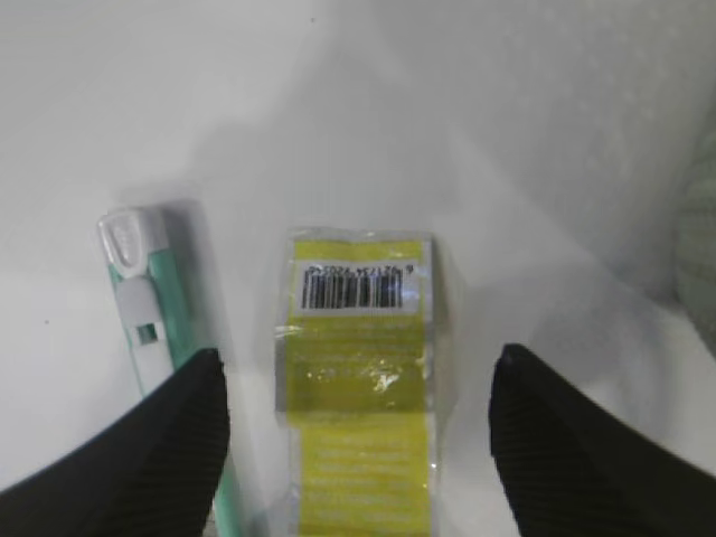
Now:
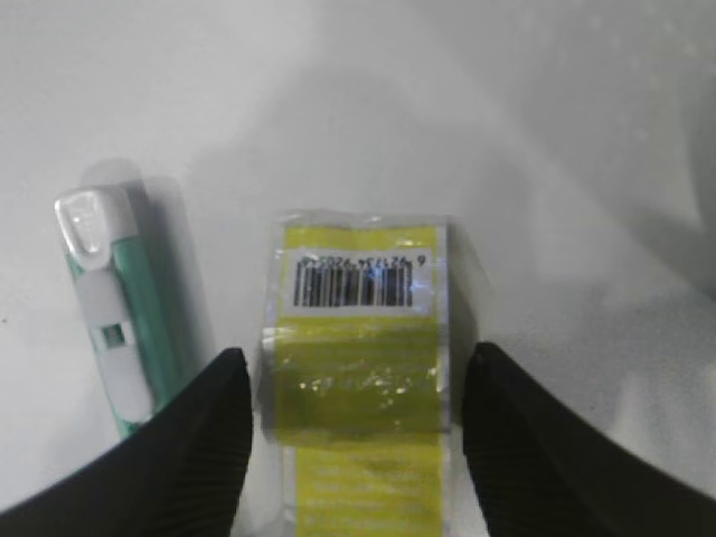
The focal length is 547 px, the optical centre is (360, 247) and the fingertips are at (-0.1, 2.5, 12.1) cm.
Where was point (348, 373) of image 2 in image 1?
[348, 364]
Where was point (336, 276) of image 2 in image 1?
[337, 283]
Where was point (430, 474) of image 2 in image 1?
[418, 452]
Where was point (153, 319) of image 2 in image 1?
[180, 319]
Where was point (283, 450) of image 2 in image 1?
[291, 433]
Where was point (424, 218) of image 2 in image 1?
[411, 234]
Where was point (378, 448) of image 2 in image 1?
[373, 429]
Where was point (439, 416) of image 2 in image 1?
[425, 400]
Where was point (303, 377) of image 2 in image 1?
[310, 368]
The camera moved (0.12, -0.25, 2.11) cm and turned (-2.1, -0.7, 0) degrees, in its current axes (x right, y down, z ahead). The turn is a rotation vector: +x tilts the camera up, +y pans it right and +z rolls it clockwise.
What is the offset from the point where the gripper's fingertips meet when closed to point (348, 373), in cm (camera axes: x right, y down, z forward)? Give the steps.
In image 1: (348, 364)
Lens distortion: small
Corrected for the turn = (348, 364) rotated by (2.1, 0.7, 0) degrees = (355, 343)
Disparity in y = 343 - 373 = -30 px
Pixels from centre = 343 - 247 = 96 px
Depth = (focal length * move down - pixels from centre * move ahead) / disparity = (547 * (-0.25) - 96 * 2.11) / (-30) = (-136.75 - 202.56) / (-30) = -339.31 / (-30) = 11.3 cm
Right of the camera = (x - centre x) * depth / focal length = (348 - 360) * 11.3 / 547 = -0.2 cm
Down from the camera = (y - centre y) * depth / focal length = (373 - 247) * 11.3 / 547 = 2.6 cm
Offset = (right, down, depth) - fingertips = (-0.2, 2.6, 11.3) - (-0.1, 2.5, 12.1) = (-0.1, 0.1, -0.8) cm
If I closed now, would that point be between the fingertips? yes
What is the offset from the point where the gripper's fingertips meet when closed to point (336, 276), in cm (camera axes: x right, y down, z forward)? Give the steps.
In image 1: (337, 283)
Lens distortion: small, but the parallax is too slight for a reliable depth
Depth by eye: about 11.6 cm
Right of the camera = (x - centre x) * depth / focal length = (336 - 360) * 11.6 / 547 = -0.5 cm
Down from the camera = (y - centre y) * depth / focal length = (276 - 247) * 11.6 / 547 = 0.6 cm
Offset = (right, down, depth) - fingertips = (-0.5, 0.6, 11.6) - (-0.1, 2.5, 12.1) = (-0.4, -1.9, -0.5) cm
If I closed now, would that point be between the fingertips? no
